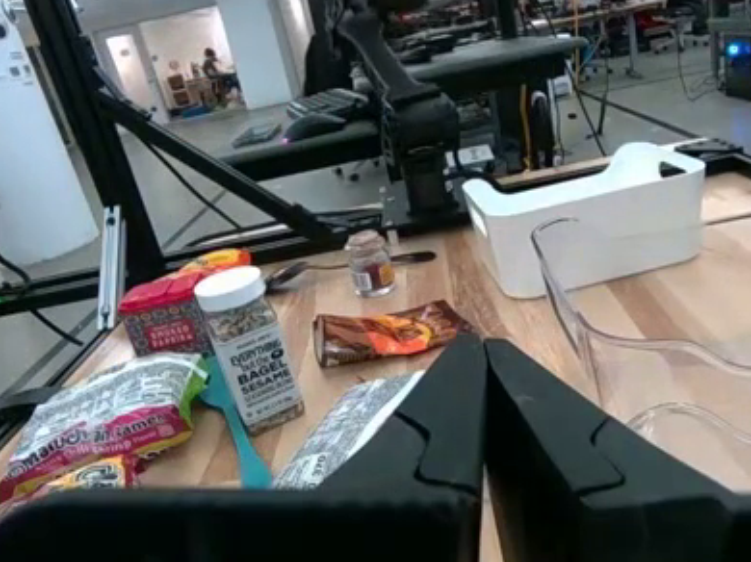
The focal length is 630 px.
Using the usual image convention with the origin at the top-left corner, which has a smaller row index: the seasoning bottle at column 239, row 314 or the teal utensil at column 226, row 405? Answer: the seasoning bottle
Which gripper side, left or right, should face away from the teal utensil at column 226, row 405 for a sideways push, as the camera sees it? Answer: right
